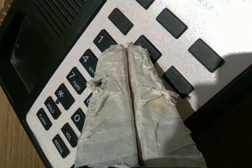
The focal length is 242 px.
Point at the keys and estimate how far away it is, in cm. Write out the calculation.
Pixel: (74, 81)
Opposite edges: (70, 71), (84, 90)
Apparent size = sqrt((84 - 70)^2 + (90 - 71)^2) = 24 px
Actual size ≈ 1.5 cm
Distance from the camera = focal length * actual size / apparent size = 242 * 1.5 / 24 = 15.1 cm
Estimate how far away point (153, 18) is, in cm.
12.3
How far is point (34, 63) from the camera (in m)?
0.188
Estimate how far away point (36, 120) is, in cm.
18.0
